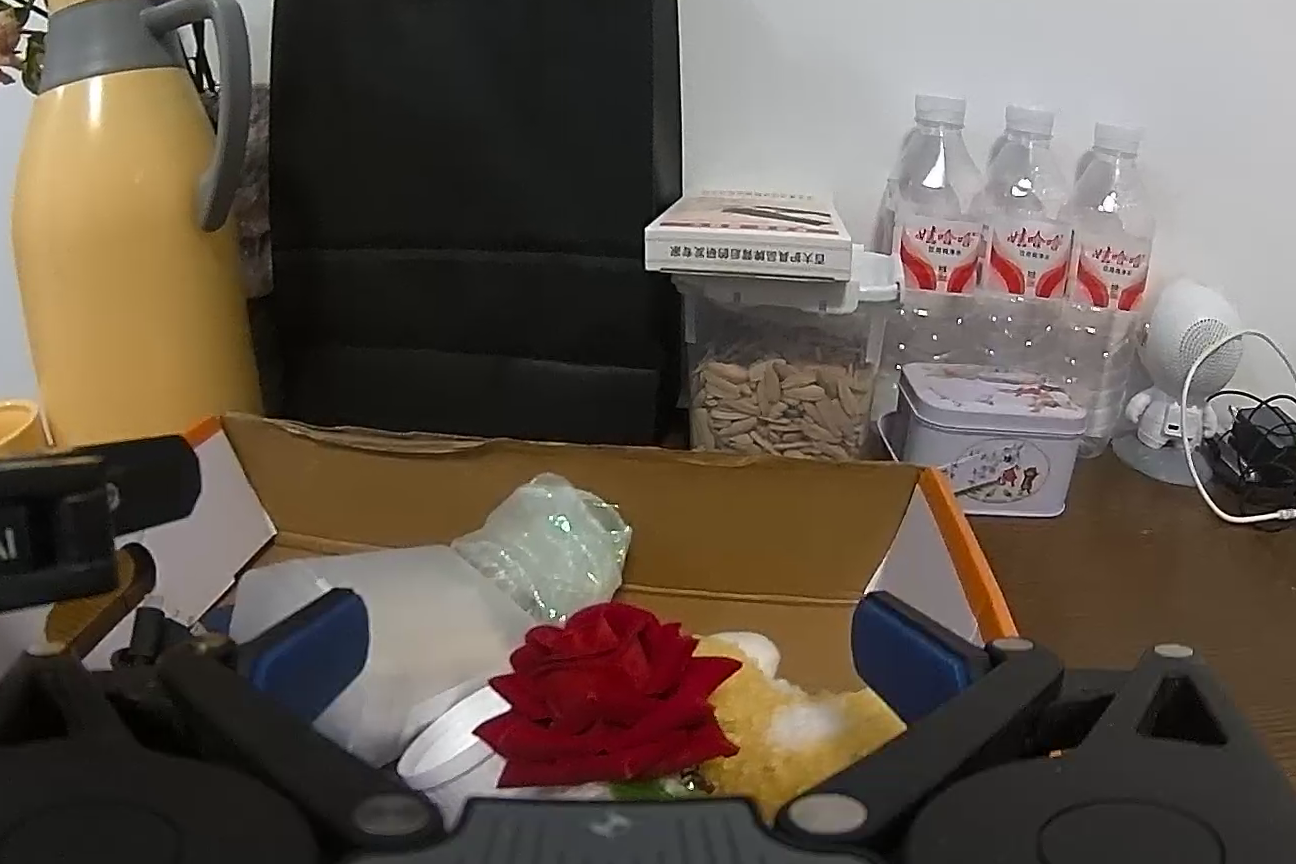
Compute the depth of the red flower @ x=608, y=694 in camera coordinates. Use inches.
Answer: Approx. 6.1 in
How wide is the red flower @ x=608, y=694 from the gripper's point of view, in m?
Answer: Approx. 0.049 m
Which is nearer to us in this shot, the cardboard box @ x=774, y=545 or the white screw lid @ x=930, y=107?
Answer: The cardboard box
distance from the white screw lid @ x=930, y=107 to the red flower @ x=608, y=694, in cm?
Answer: Approx. 40.7 cm
